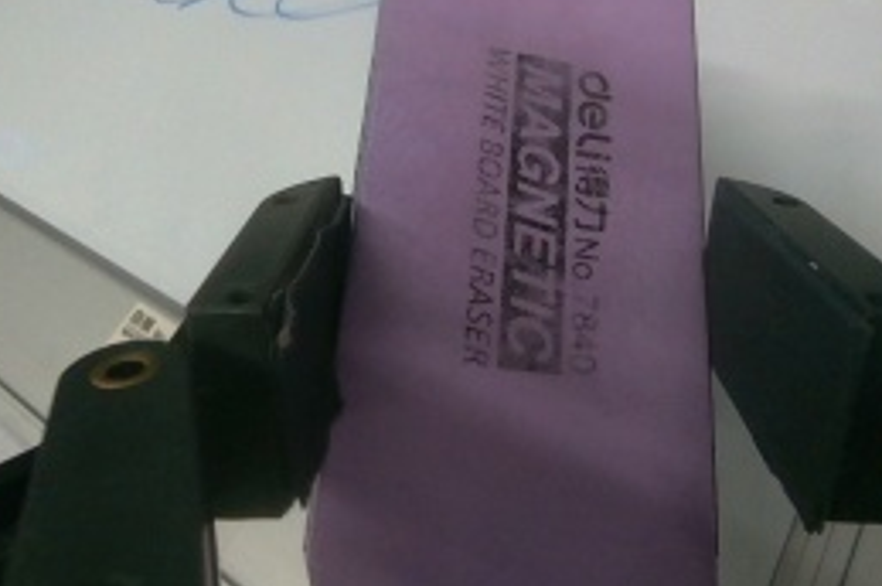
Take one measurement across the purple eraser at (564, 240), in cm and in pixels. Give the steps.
Real span ~ 4.4 cm
Opposite edges: (355, 240), (699, 240)
Apparent span = 699 - 355 = 344 px
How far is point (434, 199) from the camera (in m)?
0.09
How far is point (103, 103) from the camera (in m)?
0.28
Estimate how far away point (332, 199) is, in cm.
9.4
